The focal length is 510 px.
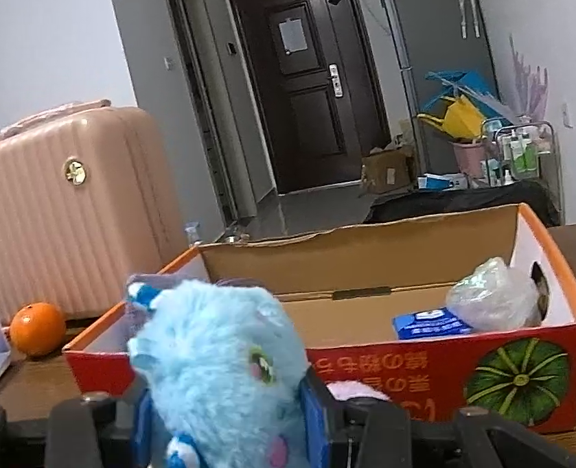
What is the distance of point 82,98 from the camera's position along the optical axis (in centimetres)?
271.2

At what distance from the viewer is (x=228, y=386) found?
0.347 ft

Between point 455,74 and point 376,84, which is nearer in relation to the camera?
point 455,74

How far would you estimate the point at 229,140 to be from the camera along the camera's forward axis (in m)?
3.95

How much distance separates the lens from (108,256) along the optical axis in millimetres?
519

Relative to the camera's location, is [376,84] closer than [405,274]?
No

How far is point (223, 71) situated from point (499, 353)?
4.05m

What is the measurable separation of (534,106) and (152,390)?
7.445ft

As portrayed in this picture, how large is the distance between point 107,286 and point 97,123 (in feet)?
0.58

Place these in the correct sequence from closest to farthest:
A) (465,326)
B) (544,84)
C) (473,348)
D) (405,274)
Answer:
(473,348)
(465,326)
(405,274)
(544,84)

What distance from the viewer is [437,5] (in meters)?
2.63

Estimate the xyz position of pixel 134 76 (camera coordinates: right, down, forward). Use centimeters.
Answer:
(-84.7, -89.6, 269.5)

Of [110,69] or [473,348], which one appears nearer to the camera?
[473,348]

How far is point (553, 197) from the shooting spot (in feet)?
6.17

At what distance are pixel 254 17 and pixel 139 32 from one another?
1980mm

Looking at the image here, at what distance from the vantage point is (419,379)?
249 millimetres

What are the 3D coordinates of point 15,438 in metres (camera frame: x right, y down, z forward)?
(-0.051, 0.039, 0.081)

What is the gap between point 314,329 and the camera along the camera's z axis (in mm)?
442

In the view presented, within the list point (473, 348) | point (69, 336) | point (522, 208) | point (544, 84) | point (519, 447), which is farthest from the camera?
point (544, 84)

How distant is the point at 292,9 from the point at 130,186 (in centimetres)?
439.9

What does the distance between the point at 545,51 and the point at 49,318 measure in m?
1.85

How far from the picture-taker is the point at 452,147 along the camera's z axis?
104.00 inches

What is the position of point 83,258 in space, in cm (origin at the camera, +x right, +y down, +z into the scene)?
(-22.1, 2.6, 52.4)
